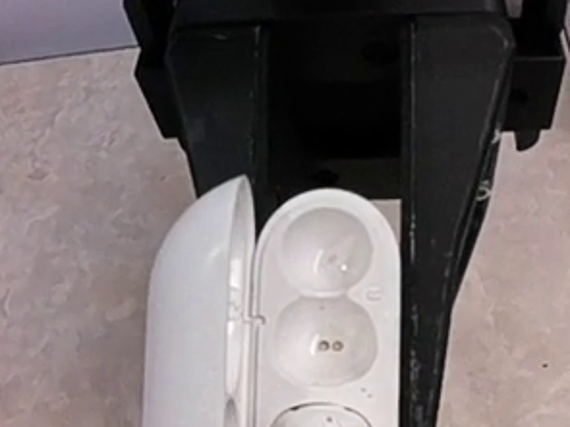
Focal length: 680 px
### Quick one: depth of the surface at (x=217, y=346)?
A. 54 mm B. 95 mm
B

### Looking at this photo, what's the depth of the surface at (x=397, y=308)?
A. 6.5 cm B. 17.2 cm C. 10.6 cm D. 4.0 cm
C

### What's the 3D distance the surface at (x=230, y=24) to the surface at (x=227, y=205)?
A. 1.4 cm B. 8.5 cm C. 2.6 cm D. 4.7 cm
D

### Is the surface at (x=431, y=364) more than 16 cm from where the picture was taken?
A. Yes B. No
B

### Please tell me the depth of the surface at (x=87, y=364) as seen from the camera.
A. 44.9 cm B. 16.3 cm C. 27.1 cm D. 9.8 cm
A

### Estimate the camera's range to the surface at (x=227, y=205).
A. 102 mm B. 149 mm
A

